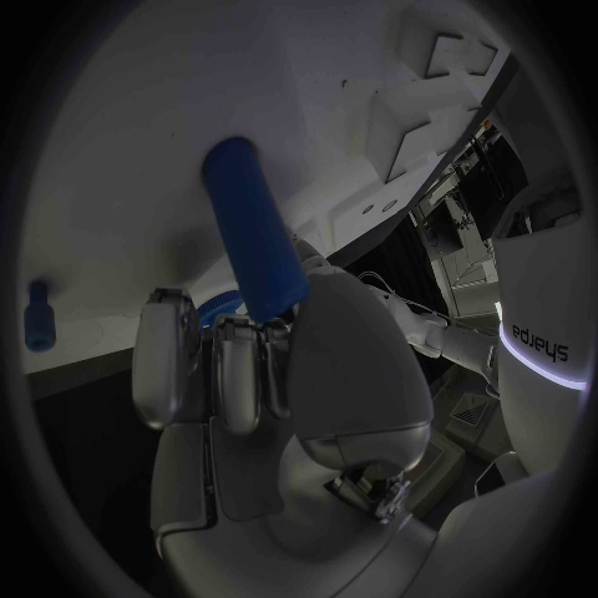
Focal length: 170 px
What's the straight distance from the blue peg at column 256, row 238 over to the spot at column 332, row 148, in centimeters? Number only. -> 6.9
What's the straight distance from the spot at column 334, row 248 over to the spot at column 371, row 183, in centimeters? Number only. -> 13.6
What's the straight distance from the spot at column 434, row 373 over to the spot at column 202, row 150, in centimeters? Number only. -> 186.5
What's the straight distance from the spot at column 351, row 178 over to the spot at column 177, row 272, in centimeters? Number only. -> 12.0
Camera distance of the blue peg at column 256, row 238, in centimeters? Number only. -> 3.4
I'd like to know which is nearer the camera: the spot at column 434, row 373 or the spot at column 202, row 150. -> spot at column 202, row 150
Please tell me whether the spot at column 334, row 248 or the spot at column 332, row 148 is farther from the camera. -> spot at column 334, row 248
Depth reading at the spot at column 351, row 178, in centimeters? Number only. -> 10.6
